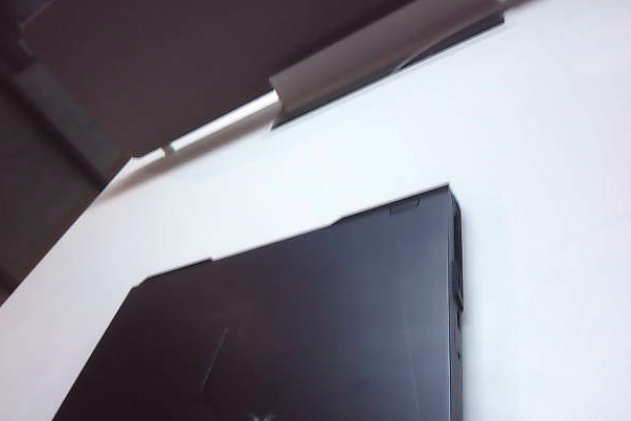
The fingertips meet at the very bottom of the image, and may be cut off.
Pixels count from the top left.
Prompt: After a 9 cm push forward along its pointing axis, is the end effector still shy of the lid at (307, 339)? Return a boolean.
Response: True

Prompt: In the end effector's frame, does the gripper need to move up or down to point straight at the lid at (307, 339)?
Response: Down

